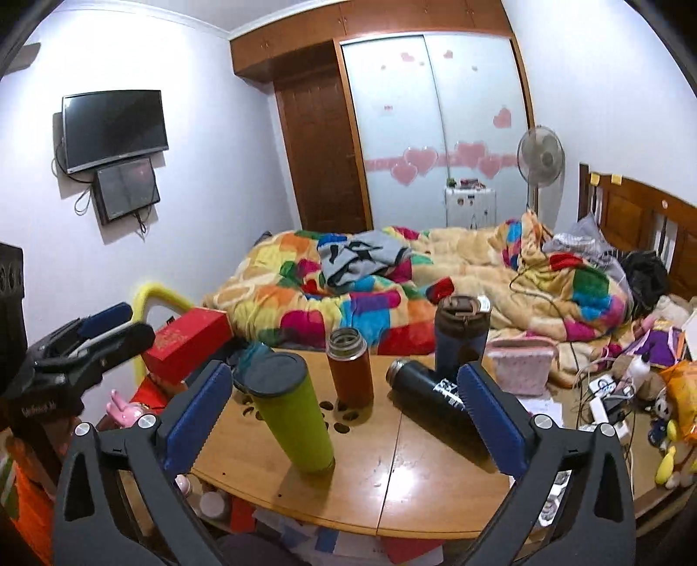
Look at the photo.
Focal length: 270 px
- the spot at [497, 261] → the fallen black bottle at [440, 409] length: 32.2 inches
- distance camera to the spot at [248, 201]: 87.9 inches
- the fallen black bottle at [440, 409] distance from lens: 12.5 inches
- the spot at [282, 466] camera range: 12.4 inches
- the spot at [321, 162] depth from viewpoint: 106.1 inches
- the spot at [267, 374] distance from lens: 9.5 inches
